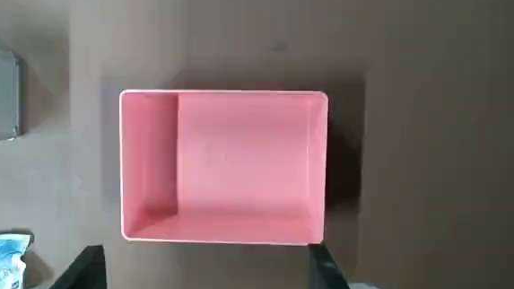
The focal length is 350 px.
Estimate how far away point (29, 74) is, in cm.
55.4
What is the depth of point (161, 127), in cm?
54.5
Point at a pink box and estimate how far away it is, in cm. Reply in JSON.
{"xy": [224, 170], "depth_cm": 56.3}
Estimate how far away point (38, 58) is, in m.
0.552
